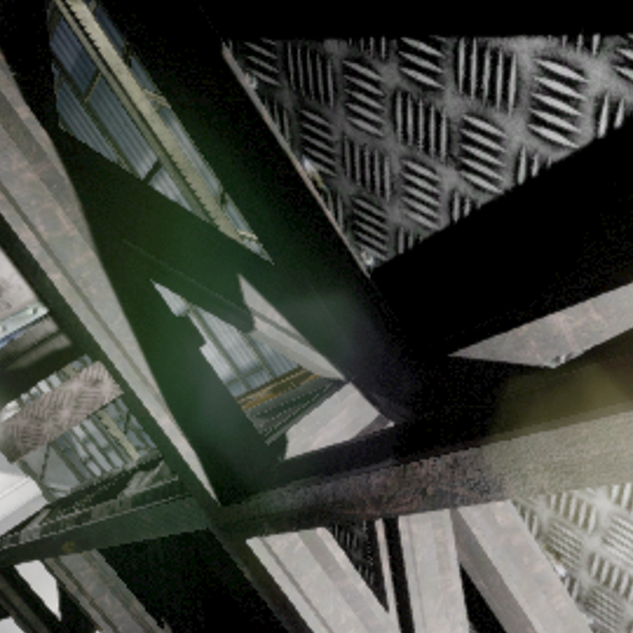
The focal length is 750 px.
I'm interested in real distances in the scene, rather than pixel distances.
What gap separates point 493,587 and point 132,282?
1.42 meters

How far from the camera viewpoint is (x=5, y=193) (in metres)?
1.89

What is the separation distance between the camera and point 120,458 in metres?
19.9

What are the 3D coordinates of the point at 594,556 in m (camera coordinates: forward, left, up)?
(2.19, -0.88, -0.76)

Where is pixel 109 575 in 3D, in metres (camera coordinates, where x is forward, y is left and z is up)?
(3.66, 0.96, -1.25)

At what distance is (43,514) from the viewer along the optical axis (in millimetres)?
5315

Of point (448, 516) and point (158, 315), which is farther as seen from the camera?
point (448, 516)

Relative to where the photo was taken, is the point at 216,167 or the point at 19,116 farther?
the point at 216,167

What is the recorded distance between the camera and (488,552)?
2236mm

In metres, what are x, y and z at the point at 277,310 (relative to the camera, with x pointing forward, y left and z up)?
(2.18, 0.09, 0.00)

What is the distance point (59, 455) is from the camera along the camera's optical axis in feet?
75.1

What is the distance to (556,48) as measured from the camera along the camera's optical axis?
1588 millimetres

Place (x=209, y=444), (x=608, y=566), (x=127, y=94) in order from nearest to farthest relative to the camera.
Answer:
(x=209, y=444)
(x=608, y=566)
(x=127, y=94)

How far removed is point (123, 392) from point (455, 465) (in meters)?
1.02

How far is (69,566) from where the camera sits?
3632mm

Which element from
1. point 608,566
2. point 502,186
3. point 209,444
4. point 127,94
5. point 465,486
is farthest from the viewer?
point 127,94

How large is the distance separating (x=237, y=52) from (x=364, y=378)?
0.97m

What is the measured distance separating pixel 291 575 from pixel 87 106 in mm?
11881

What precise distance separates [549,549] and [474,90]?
57.2 inches

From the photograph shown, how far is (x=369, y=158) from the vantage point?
211 cm

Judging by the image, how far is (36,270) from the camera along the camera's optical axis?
189 centimetres

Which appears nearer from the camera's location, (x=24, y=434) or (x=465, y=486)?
(x=465, y=486)

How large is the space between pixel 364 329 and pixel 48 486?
2217cm
